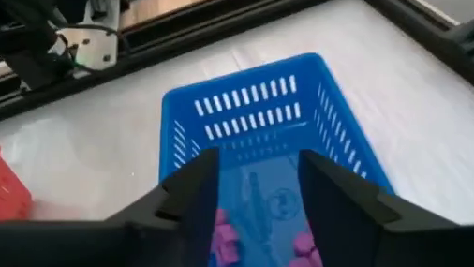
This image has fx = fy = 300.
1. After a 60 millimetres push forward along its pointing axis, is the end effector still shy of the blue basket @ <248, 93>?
yes
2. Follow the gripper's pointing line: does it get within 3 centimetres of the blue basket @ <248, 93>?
yes
